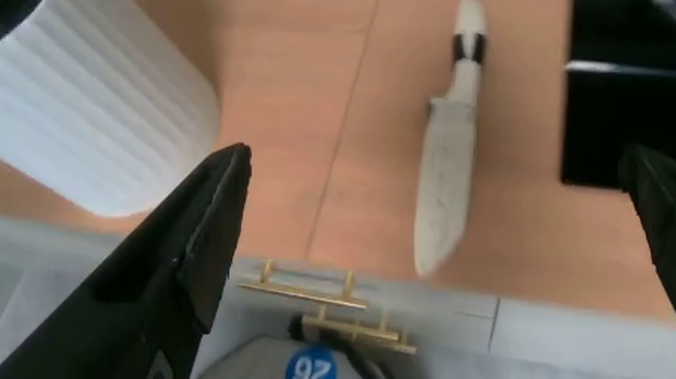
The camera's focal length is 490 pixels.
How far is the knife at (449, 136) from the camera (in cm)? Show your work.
Real size: about 4.3 cm
Edge pixels: (426, 134), (475, 140)
Apparent size = sqrt((475 - 426)^2 + (140 - 134)^2) = 49 px
Distance = focal length * real size / apparent size = 490 * 4.3 / 49 = 43.0 cm
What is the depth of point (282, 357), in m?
1.11
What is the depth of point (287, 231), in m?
0.41
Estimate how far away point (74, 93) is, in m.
0.32
